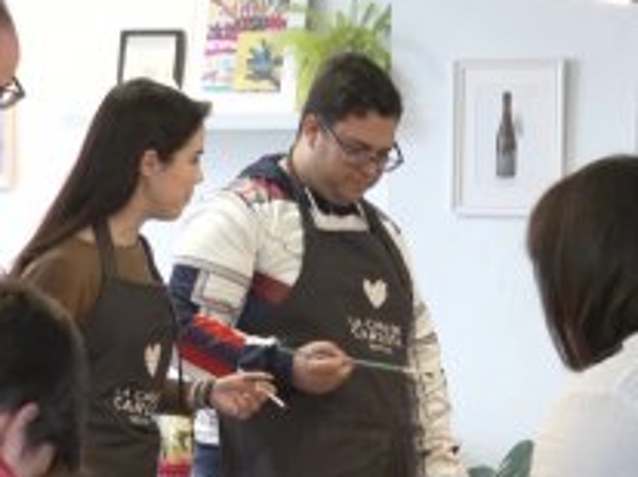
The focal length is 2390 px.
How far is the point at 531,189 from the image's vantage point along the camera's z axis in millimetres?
7883

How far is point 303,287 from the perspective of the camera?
191 inches

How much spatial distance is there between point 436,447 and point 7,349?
2.79 meters

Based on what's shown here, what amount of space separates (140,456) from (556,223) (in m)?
1.48

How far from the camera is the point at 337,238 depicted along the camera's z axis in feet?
16.1

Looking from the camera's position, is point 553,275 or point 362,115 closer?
point 553,275

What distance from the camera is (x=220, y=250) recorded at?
4777mm

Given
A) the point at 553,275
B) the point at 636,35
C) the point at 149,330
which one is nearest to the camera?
the point at 553,275

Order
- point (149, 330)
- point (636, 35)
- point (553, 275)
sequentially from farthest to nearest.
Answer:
point (636, 35)
point (149, 330)
point (553, 275)

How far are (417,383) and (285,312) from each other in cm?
36

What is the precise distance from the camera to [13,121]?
30.6 ft

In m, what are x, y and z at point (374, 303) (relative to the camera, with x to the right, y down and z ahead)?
(0.11, 0.13, 4.93)

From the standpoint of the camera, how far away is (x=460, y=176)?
8.01m

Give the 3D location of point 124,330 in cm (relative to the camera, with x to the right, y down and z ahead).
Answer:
(-34, 16, 418)

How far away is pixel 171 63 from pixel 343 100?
4.14 meters

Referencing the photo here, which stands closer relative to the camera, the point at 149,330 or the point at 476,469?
the point at 149,330

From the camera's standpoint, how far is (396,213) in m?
8.13

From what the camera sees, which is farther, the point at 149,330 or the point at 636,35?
the point at 636,35

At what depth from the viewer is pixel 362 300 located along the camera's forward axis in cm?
491

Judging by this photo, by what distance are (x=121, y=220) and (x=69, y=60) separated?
4.92m

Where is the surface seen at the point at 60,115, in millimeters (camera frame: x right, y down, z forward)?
(-989, -470, 9209)

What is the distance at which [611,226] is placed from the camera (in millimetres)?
2859

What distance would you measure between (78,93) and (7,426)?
6.97m
